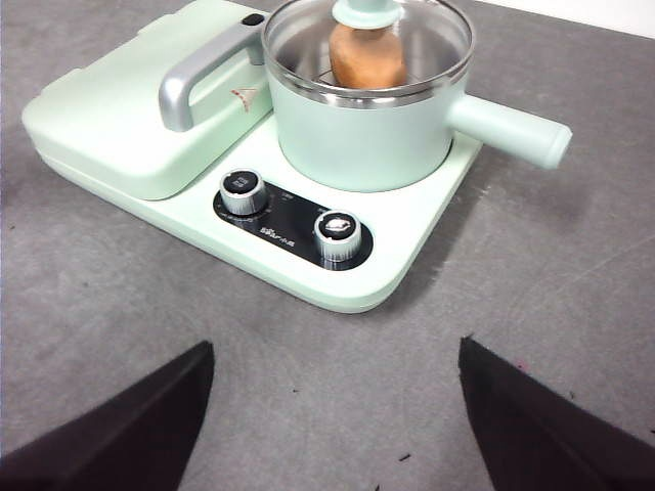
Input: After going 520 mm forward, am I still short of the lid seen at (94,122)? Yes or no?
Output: No
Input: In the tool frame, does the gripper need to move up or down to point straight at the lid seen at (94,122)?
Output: Up
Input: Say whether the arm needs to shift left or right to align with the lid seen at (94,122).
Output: left
